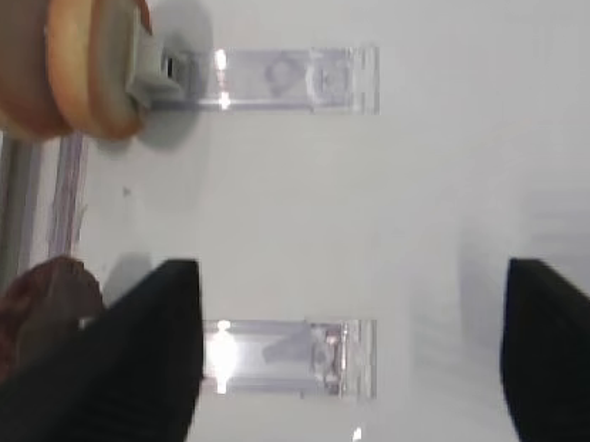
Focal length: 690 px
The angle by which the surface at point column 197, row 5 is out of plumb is 90 deg.
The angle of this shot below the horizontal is 78 deg.
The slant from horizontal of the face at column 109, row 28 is 85 deg.
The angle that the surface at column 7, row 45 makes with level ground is 79 deg.
